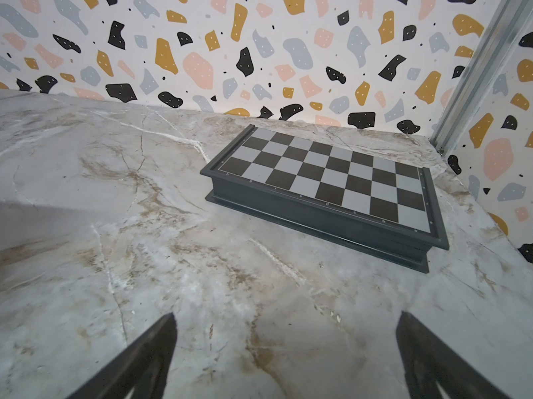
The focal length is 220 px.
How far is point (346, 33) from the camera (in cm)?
37.9
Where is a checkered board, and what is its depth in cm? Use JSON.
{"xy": [375, 186], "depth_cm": 24.8}
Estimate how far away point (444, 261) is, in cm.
23.0
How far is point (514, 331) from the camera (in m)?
0.186
